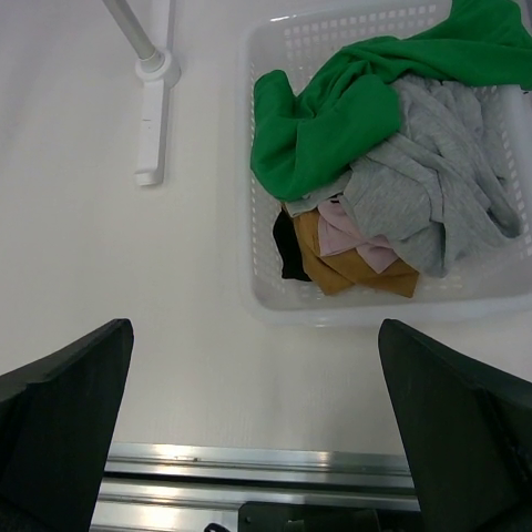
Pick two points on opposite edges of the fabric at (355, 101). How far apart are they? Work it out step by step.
Real size: about 26.6 cm
Opposite edges: (252, 150), (522, 24)
Apparent size = sqrt((522 - 252)^2 + (150 - 24)^2) = 298 px
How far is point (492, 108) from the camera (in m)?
0.387
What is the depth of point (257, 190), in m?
0.431
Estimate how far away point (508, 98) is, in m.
0.382
